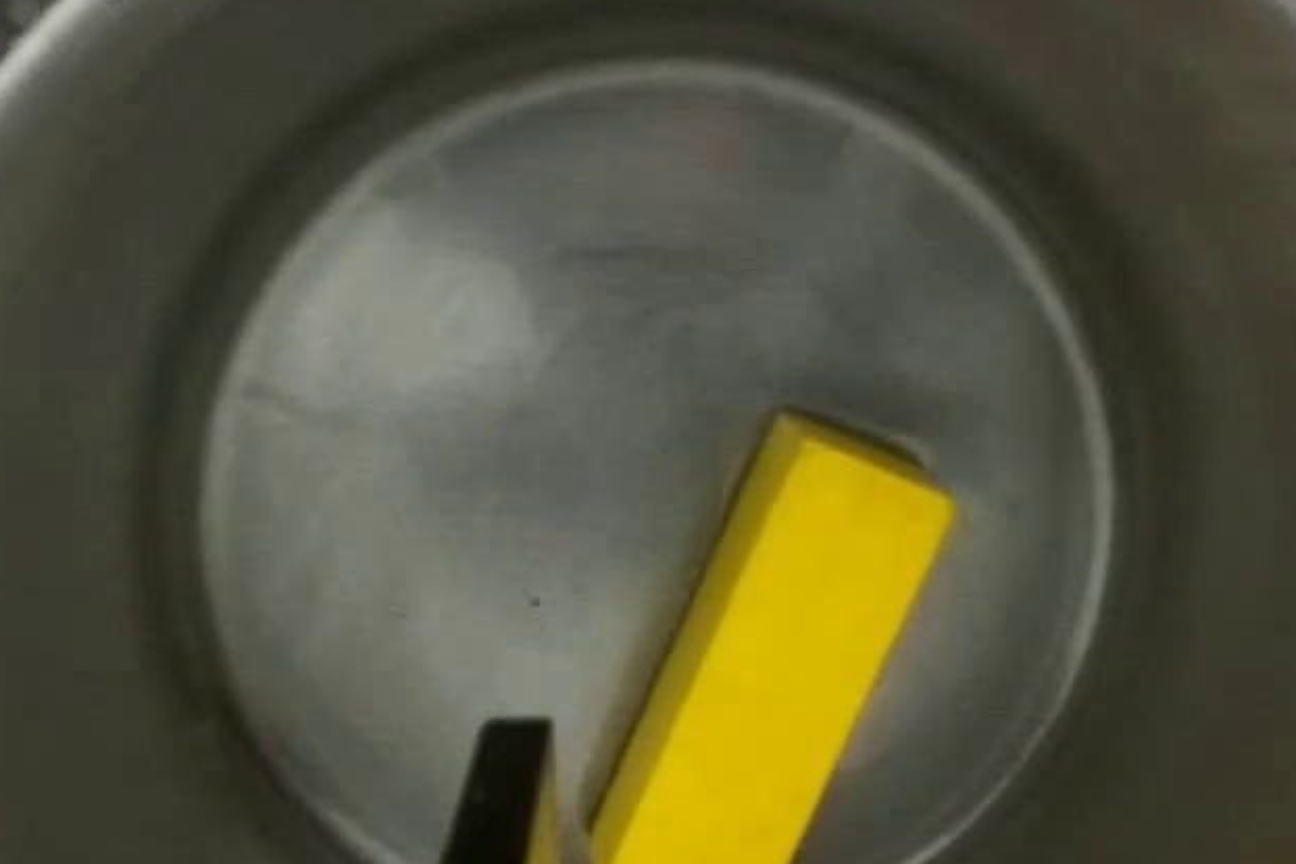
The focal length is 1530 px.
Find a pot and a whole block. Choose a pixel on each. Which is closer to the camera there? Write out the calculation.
Pot: at (7, 402), depth ≈ 17.9 cm
Whole block: at (780, 681), depth ≈ 23.3 cm
Comparison: 17.9 < 23.3
Closer to the camera: pot
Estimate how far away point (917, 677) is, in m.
0.263
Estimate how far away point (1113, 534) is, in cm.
25.7
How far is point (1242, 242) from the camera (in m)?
0.196
